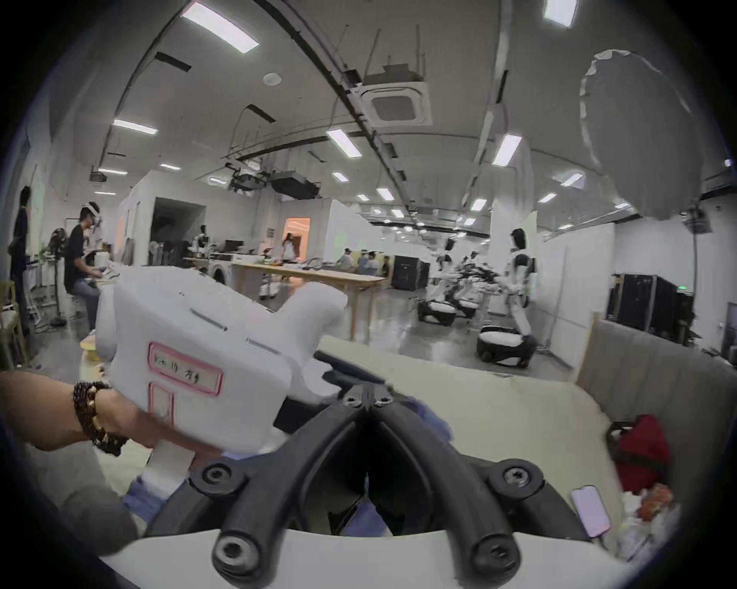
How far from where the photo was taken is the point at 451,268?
3542 mm

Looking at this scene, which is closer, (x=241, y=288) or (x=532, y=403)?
(x=532, y=403)

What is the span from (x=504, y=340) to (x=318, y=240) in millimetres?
6524

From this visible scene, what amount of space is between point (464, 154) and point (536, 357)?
257.41 inches

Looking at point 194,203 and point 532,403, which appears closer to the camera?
point 532,403

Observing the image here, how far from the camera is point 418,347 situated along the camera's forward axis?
2.579m

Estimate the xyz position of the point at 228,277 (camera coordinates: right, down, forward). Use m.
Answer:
(-1.786, -0.215, 2.410)

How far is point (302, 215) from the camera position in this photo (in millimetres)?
7412

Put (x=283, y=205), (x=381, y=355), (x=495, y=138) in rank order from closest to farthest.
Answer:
1. (x=381, y=355)
2. (x=495, y=138)
3. (x=283, y=205)

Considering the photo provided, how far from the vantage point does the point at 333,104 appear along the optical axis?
164.12 inches

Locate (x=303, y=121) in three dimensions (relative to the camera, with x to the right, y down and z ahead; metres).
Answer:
(-1.992, -5.276, 5.058)

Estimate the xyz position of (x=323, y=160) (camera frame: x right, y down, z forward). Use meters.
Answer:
(-1.830, -5.490, 7.706)

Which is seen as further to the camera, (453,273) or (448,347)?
(453,273)

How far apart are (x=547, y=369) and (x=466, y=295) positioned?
9.831 ft

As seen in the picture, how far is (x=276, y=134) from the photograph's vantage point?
563.3 centimetres

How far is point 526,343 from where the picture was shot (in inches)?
75.31

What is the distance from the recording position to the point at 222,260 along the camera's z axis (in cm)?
240.9

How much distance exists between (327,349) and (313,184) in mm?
7218

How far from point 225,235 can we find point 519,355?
27.326 ft

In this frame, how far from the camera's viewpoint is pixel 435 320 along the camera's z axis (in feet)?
12.366

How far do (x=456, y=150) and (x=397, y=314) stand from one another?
5699 mm

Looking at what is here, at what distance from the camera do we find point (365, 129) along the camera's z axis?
11.685ft

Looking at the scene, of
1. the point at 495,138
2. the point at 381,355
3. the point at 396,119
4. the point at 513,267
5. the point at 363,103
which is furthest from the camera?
the point at 495,138
